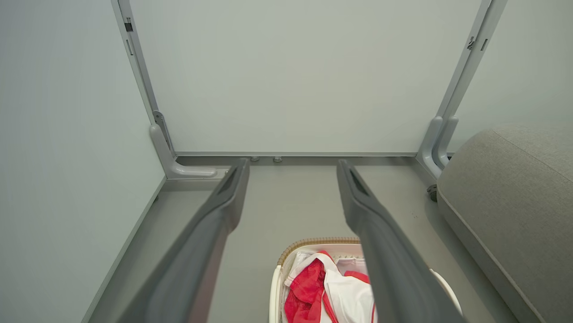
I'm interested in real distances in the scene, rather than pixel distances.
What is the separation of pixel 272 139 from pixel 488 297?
0.738 meters

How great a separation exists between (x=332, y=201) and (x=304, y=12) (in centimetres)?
57.1

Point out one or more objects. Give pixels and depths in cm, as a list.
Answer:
- basket (314, 242): 44.5 cm
- seat (510, 197): 43.1 cm
- clothing (314, 291): 39.5 cm

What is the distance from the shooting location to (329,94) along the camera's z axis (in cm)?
71.0

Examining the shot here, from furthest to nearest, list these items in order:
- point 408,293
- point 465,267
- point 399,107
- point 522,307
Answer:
point 399,107, point 465,267, point 522,307, point 408,293

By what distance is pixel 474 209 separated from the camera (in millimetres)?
513

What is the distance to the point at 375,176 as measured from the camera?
85.3 centimetres

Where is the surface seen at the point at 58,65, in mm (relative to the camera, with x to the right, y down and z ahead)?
(-360, -139, 320)

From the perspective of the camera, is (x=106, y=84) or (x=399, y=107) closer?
(x=106, y=84)

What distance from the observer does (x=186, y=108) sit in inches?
27.68

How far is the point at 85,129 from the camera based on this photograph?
37.9 cm

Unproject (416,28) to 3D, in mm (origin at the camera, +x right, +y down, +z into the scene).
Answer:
(373, -362, 615)

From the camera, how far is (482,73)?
0.702 m

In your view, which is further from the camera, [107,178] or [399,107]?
[399,107]

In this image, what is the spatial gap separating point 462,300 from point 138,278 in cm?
77.8

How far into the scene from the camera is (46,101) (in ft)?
1.000

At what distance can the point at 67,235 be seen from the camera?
0.342 m

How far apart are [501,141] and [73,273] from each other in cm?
90.5
